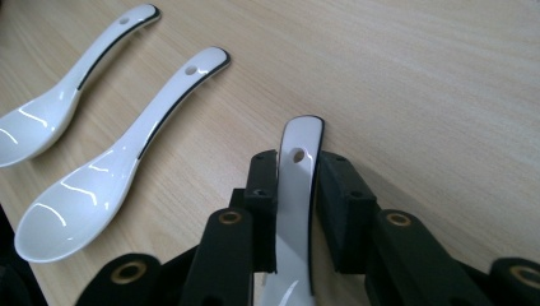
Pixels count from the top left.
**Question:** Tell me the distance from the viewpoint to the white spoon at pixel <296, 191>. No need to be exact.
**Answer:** around 9 centimeters

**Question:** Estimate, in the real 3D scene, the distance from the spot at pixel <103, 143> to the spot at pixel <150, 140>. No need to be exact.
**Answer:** around 5 centimeters

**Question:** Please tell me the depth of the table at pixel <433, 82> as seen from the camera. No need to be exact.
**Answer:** around 11 centimeters

